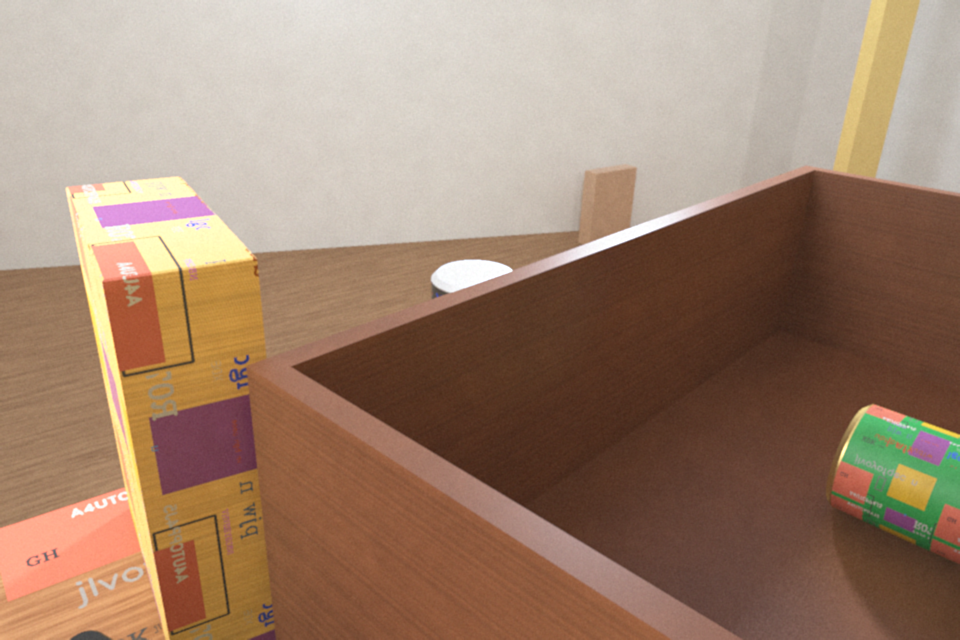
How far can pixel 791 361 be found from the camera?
0.709m

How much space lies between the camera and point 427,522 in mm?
255

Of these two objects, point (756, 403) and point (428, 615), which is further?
point (756, 403)

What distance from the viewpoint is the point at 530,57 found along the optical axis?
12.283ft

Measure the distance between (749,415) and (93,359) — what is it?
8.490 ft

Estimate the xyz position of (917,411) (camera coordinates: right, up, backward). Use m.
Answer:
(0.369, -0.077, -0.632)

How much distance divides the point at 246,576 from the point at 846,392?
1.728 ft

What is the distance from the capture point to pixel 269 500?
1.115 feet

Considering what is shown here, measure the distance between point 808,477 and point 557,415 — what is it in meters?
0.198

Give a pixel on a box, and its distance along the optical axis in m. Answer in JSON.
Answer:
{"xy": [181, 397], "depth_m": 0.318}

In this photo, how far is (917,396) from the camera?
65.5cm

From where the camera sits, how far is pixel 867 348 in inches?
28.18

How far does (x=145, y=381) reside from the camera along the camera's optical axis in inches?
12.12

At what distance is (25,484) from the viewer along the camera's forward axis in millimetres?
2007

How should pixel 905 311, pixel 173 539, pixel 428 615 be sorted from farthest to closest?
pixel 905 311 > pixel 173 539 > pixel 428 615

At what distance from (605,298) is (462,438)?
0.463 ft

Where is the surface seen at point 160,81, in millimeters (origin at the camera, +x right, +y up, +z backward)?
(-1401, 1046, -3288)
